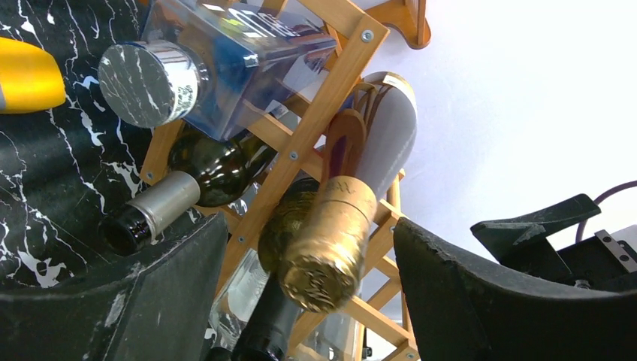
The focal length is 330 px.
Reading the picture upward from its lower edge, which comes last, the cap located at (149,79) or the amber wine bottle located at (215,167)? The cap
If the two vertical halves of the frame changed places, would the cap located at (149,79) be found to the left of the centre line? No
